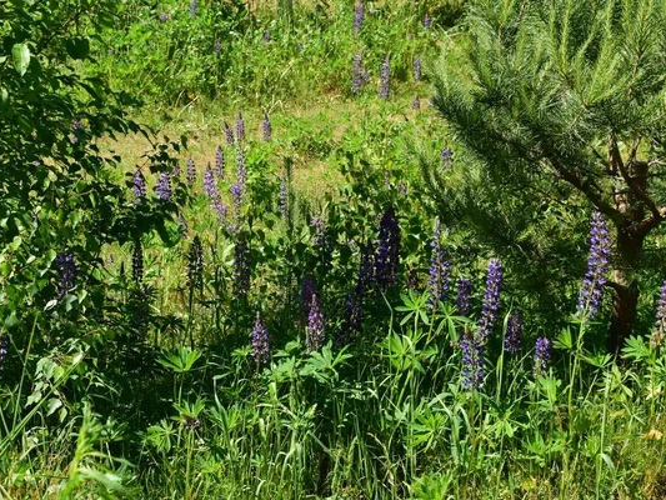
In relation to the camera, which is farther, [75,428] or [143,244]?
[143,244]

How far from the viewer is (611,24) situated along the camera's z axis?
163 inches

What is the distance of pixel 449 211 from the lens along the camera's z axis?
4494 millimetres

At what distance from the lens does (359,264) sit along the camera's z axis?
5068 millimetres

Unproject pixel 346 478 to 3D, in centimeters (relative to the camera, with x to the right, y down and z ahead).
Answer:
(5, 85, 367)

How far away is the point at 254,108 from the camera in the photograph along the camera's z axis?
915 cm

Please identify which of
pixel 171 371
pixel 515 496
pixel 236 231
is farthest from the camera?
pixel 236 231

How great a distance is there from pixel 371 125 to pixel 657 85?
4.07 meters

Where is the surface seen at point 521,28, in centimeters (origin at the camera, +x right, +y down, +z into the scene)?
(78, -91, 405)

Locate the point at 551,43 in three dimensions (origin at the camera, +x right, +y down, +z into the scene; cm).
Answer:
(87, -82, 390)

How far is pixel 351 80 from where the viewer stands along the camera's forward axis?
9.42m

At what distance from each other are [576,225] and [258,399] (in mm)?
1858

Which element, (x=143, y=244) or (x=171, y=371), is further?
(x=143, y=244)

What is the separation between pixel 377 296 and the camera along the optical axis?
445cm

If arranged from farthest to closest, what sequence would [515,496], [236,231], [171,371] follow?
[236,231], [171,371], [515,496]

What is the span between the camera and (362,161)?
17.5ft

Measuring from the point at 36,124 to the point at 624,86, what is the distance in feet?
7.32

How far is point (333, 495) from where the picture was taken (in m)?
3.62

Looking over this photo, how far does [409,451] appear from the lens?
3624 mm

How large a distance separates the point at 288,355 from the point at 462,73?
154cm

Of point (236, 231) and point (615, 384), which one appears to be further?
point (236, 231)

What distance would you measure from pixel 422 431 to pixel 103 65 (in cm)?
636

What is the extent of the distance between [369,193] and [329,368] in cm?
172
